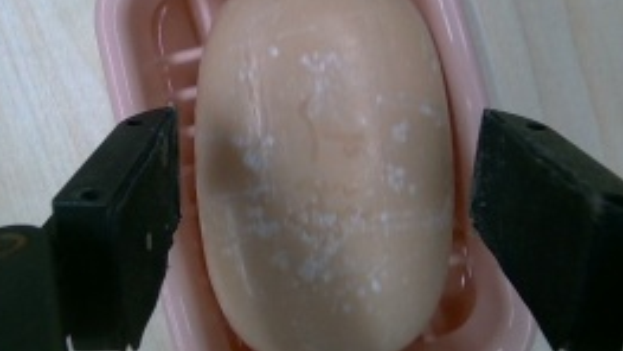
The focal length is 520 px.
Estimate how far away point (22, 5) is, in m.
0.155
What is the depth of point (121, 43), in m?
0.121
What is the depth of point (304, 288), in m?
0.110
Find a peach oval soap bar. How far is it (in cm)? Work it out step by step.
Position in the image: (323, 138)
Edge pixels: (198, 172), (451, 159)
Apparent size = sqrt((451 - 198)^2 + (172 - 159)^2) = 253 px
Actual size: about 5.6 cm
Distance from the camera = focal length * actual size / apparent size = 520 * 5.6 / 253 = 11.5 cm
